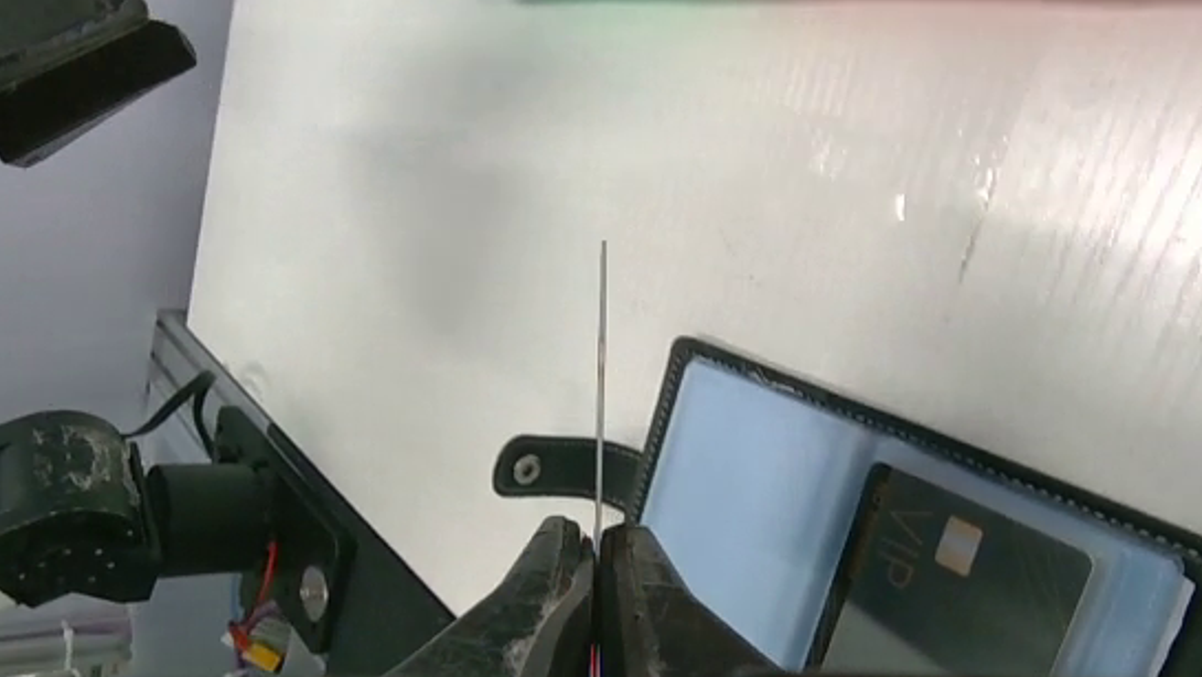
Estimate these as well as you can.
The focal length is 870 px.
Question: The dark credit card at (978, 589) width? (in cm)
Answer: 3.6

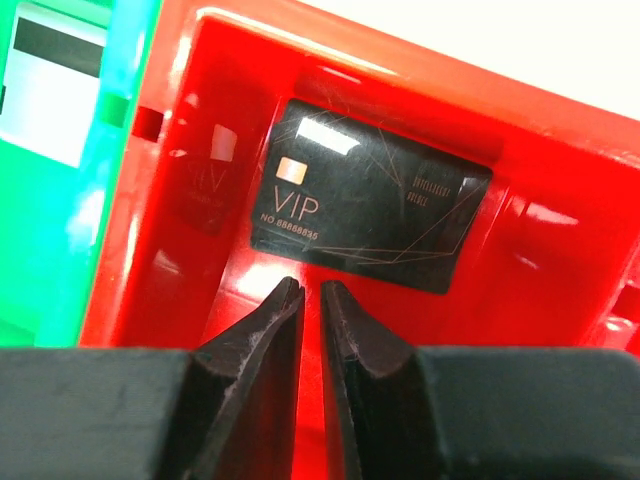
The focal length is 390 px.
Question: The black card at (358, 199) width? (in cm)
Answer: 5.7

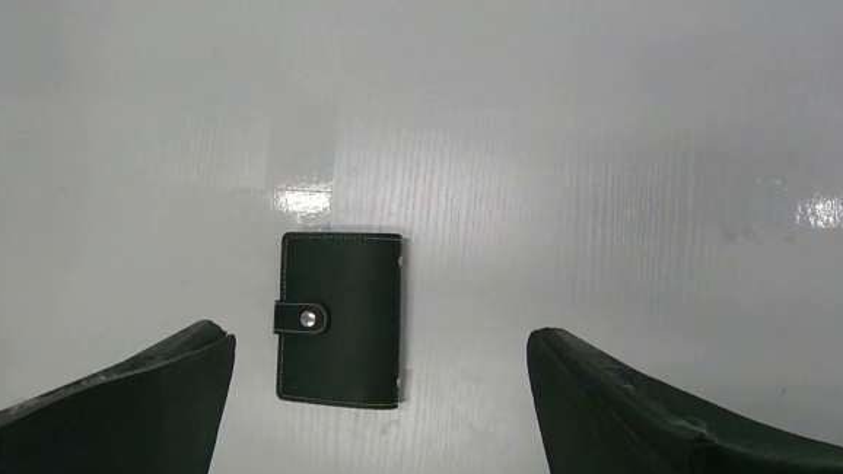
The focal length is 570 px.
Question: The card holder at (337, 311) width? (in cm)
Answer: 7.7

